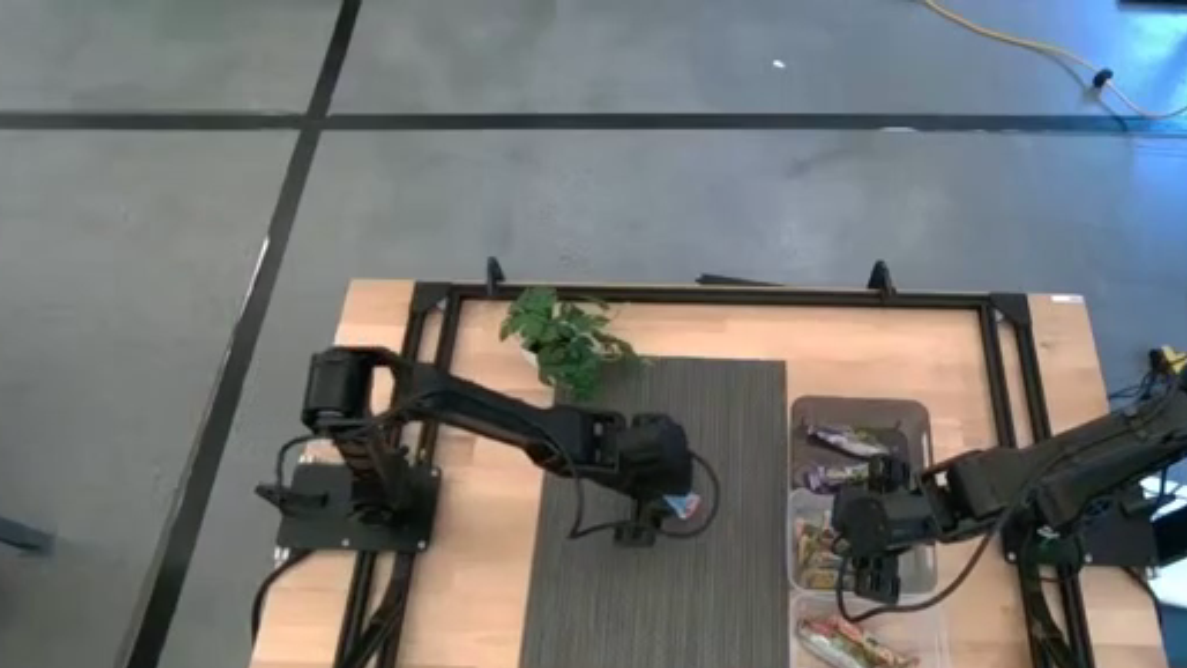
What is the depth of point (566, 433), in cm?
82.4
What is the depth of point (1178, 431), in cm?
66.6
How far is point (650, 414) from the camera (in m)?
1.008
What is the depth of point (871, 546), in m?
0.771
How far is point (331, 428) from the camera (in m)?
0.687
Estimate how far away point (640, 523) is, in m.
0.962
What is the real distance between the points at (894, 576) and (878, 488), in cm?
10.9
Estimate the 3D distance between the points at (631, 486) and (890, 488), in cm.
32.3
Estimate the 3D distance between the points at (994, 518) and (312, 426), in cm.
66.9
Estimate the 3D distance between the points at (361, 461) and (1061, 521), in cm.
83.2
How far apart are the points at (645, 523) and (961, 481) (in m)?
0.405
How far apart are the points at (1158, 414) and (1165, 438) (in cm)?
2.2
